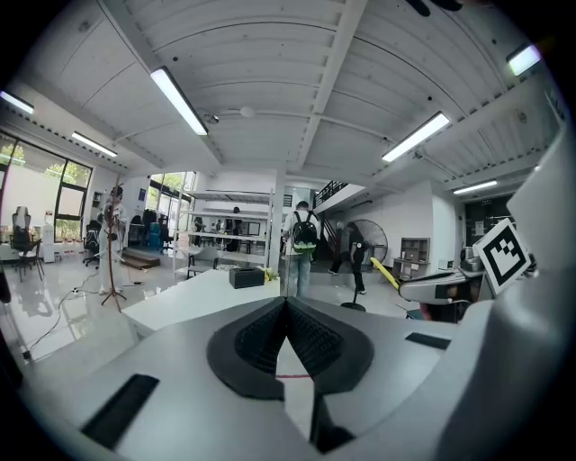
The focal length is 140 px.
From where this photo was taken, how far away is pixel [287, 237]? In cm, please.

approx. 199.5 centimetres

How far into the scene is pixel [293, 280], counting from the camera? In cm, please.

approx. 198.7 centimetres

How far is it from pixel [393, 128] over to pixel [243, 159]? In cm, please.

approx. 310.0 centimetres

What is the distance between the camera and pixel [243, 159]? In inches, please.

approx. 117.7 inches

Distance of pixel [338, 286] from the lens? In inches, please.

approx. 121.2 inches

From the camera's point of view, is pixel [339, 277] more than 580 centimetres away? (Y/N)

N

